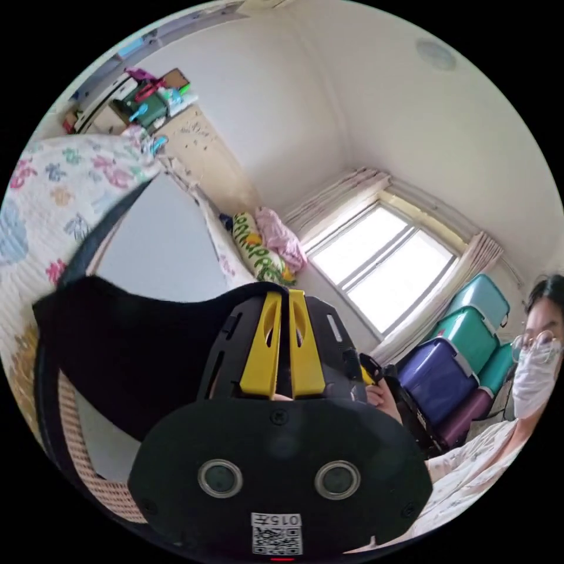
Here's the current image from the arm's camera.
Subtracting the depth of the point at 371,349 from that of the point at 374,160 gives 2.1 feet.
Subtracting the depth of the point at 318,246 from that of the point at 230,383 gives -7.4 feet.
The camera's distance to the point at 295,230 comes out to 7.2 feet.
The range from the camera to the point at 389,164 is 5.8 feet.
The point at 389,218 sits 6.9 feet from the camera.
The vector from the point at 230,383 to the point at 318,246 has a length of 7.9 feet.
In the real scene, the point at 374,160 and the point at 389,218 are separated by 3.3 feet, point to point.
